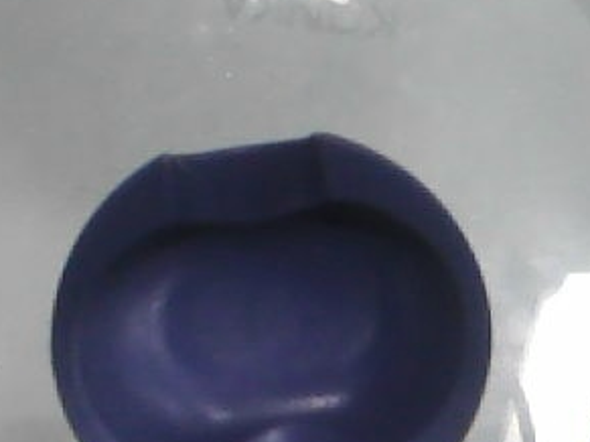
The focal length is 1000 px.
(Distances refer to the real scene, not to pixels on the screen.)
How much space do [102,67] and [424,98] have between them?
0.060m

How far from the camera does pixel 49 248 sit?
191 millimetres

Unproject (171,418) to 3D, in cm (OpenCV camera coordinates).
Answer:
(-1.7, 2.7, 13.9)

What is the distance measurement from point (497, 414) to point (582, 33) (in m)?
0.076

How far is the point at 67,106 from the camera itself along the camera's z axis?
0.186 meters

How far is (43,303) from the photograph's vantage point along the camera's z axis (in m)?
0.193

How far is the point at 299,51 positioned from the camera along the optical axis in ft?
0.605

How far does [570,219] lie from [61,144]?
9.8cm

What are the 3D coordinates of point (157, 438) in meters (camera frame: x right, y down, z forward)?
(-0.019, 0.030, 0.137)

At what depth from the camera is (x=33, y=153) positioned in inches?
7.37

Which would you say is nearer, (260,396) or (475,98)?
(260,396)

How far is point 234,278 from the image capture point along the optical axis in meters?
0.139

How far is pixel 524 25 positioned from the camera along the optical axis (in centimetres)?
18.4

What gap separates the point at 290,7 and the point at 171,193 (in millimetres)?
63

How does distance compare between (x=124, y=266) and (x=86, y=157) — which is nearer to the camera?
(x=124, y=266)

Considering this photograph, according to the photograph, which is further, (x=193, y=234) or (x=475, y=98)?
(x=475, y=98)

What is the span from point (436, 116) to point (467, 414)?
6.6 cm

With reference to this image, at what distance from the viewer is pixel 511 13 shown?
0.601 ft

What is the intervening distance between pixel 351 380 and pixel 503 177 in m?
0.065

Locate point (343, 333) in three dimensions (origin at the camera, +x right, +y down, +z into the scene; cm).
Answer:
(0.7, 1.6, 14.2)

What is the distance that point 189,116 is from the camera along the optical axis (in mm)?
187
